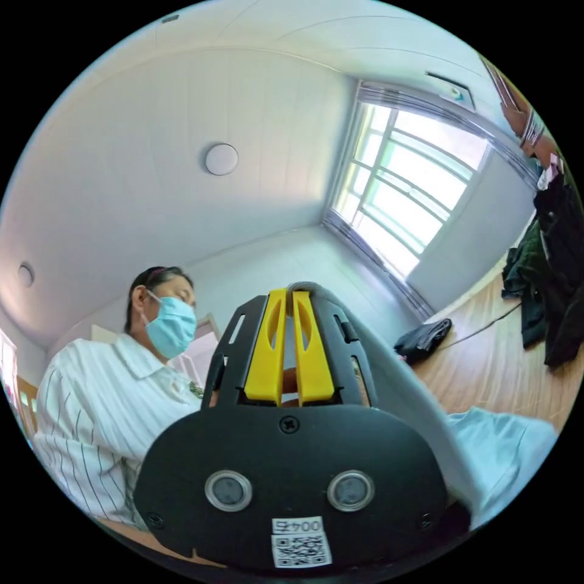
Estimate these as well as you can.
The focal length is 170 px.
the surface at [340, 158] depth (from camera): 8.6 ft
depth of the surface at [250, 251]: 11.0 ft
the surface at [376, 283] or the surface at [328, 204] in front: The surface at [376, 283]
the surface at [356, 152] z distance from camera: 7.8 ft
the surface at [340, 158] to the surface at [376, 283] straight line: 8.5 ft
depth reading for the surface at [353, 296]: 9.6 ft
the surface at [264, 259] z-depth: 10.7 ft
